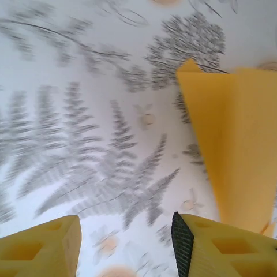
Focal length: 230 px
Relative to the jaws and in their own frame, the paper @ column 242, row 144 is 8.2 centimeters to the right, 0.1 centimeters up and 7.2 centimeters forward.
